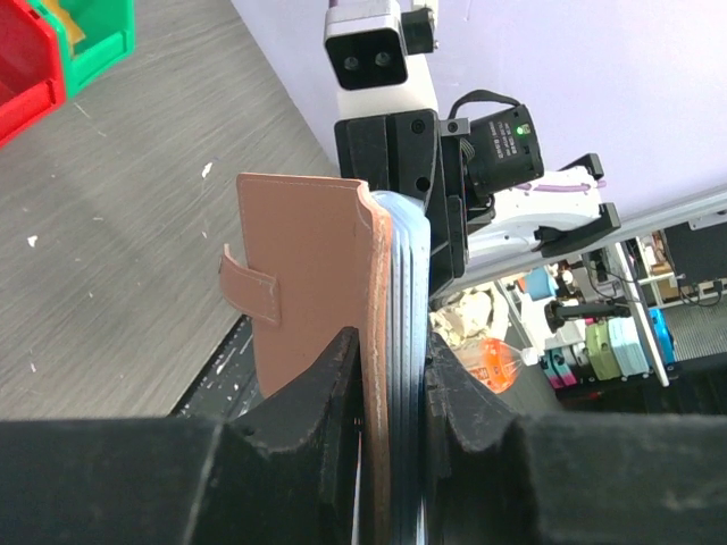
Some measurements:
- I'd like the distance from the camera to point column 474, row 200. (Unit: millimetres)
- About 385 mm from the camera.
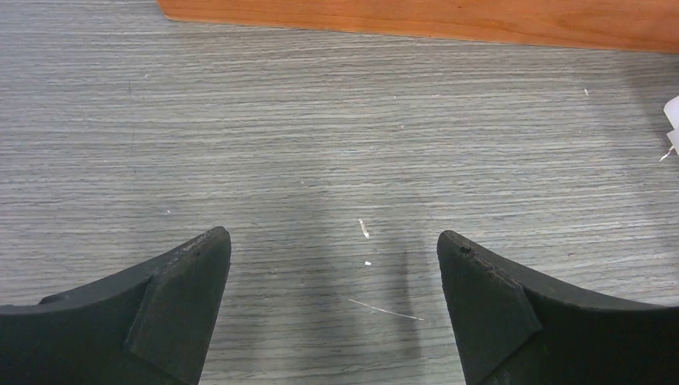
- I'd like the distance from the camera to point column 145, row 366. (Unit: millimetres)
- About 83 mm from the camera.
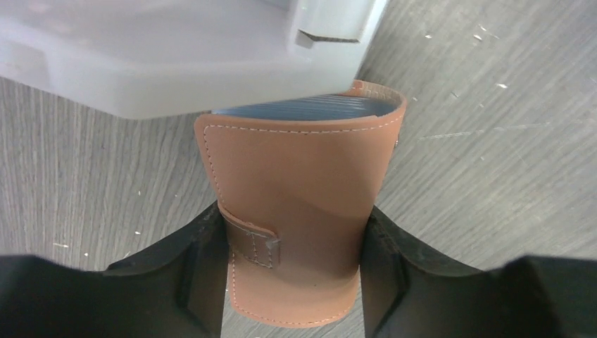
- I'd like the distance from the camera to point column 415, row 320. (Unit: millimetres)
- About 67 mm from the camera.
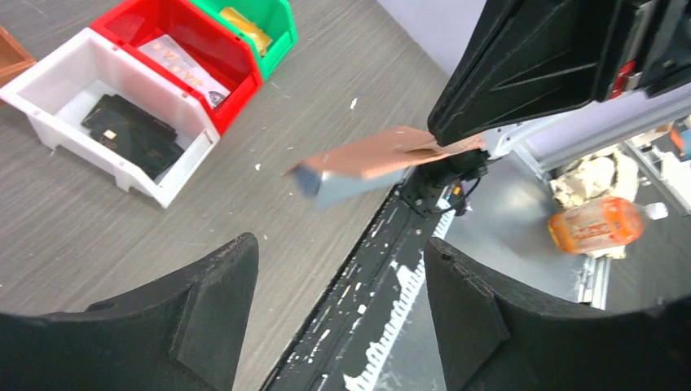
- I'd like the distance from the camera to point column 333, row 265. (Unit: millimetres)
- About 530 mm from the camera.
